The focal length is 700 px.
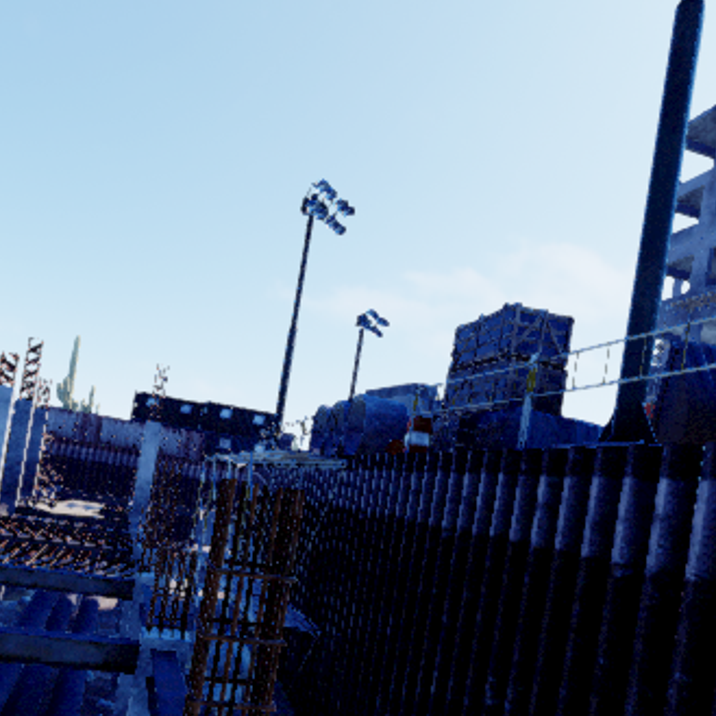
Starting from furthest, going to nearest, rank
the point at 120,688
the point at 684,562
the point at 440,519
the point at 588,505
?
1. the point at 120,688
2. the point at 440,519
3. the point at 588,505
4. the point at 684,562

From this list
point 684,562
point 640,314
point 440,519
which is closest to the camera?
point 684,562

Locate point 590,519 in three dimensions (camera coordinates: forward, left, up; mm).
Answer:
(7708, -2548, -1840)

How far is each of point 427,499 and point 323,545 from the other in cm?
573

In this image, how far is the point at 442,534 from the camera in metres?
10.9

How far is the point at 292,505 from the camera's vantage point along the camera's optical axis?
436cm

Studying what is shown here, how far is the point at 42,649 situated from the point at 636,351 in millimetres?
8322

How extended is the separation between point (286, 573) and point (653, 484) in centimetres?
451

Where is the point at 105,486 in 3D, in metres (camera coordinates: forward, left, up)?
(49.50, 18.81, -9.76)

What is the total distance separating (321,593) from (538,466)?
8711 mm

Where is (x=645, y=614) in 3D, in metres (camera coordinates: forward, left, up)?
(6.59, -2.75, -2.51)

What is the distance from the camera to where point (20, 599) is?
2674 centimetres

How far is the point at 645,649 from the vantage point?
650 centimetres

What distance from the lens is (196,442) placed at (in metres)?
54.6

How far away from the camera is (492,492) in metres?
9.99

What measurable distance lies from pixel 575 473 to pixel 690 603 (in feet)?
7.46

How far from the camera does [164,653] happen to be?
8.13 meters

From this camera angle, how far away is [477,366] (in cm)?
1320

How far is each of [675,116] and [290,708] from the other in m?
14.6

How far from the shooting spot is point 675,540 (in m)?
6.66

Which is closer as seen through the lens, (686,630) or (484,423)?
(686,630)

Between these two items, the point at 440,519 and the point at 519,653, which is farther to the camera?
the point at 440,519

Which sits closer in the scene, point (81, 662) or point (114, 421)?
point (81, 662)
